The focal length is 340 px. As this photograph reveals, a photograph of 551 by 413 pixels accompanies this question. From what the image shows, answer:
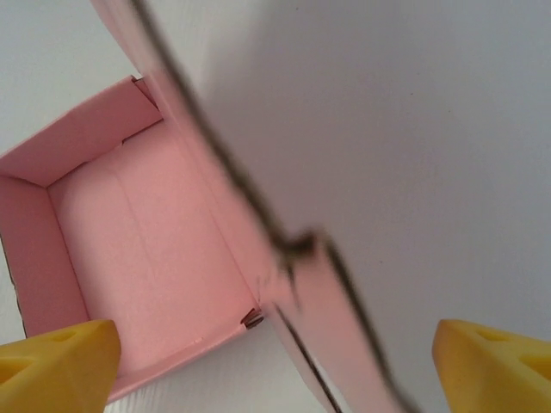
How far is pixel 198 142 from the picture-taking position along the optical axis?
0.22 m

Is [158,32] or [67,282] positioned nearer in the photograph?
[67,282]

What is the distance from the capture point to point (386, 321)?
17.7 centimetres

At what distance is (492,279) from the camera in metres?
0.17

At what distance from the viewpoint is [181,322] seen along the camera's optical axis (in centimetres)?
19.7

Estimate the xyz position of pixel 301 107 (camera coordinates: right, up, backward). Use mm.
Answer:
(16, 63, -214)

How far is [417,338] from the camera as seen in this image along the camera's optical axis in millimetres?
173

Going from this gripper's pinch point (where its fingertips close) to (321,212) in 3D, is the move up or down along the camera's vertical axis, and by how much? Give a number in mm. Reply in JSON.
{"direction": "up", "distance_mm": 32}

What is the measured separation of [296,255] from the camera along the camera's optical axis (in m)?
0.19

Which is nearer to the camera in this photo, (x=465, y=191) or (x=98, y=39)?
(x=465, y=191)

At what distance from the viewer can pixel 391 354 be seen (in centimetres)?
17.3

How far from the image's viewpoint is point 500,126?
0.618ft

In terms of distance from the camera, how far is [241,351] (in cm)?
18.8

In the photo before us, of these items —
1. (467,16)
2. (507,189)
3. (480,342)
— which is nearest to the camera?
(480,342)

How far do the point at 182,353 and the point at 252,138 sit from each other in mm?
134

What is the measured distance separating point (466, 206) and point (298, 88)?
12.3 cm

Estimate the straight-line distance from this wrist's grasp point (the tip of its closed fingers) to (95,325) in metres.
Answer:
0.05

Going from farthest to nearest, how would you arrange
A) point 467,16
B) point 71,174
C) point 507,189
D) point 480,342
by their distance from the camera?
point 71,174, point 467,16, point 507,189, point 480,342

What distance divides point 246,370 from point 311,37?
0.694 feet

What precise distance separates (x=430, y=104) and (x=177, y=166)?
0.16 metres

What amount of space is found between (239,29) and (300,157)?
10.8 centimetres

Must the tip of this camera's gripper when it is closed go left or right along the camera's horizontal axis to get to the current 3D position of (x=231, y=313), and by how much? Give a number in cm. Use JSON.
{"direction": "left", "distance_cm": 2.7}

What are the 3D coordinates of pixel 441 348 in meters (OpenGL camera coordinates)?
(0.045, -0.039, -0.091)

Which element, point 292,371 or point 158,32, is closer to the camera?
point 292,371

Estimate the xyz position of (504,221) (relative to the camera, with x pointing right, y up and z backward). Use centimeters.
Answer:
(12.1, -0.8, -17.7)

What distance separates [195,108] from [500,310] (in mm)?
215

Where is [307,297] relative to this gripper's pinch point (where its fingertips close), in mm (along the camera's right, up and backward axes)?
(16, -15, -94)
